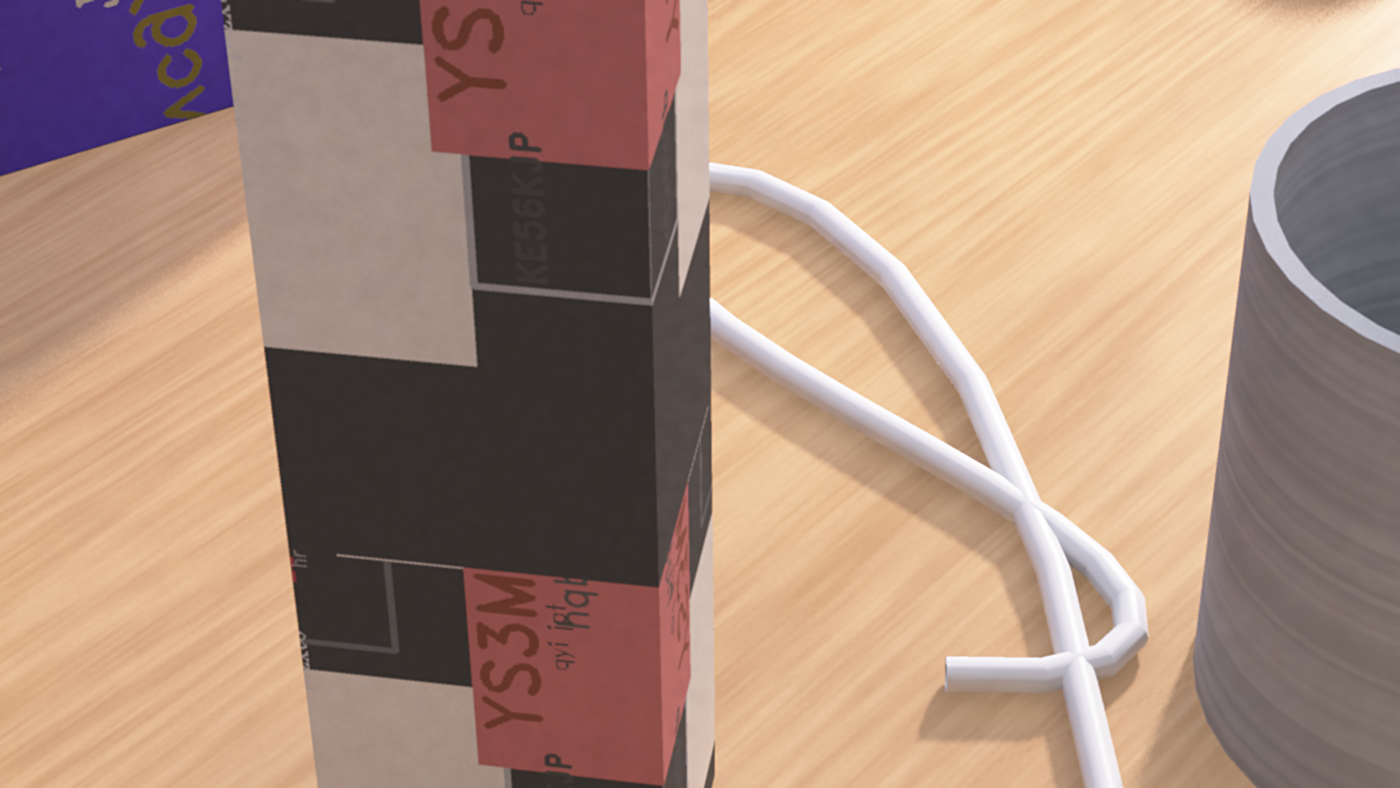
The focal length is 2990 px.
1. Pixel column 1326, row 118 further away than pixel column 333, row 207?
Yep.
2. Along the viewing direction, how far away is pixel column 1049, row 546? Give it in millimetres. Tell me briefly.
Somewhere near 450 mm.
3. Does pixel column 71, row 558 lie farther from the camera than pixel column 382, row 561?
Yep.
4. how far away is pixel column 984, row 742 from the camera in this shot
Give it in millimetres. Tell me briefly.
424 mm.
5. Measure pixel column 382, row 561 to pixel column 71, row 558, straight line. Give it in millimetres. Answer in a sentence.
That's roughly 120 mm.
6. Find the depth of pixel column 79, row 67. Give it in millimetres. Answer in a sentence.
It's 538 mm away.
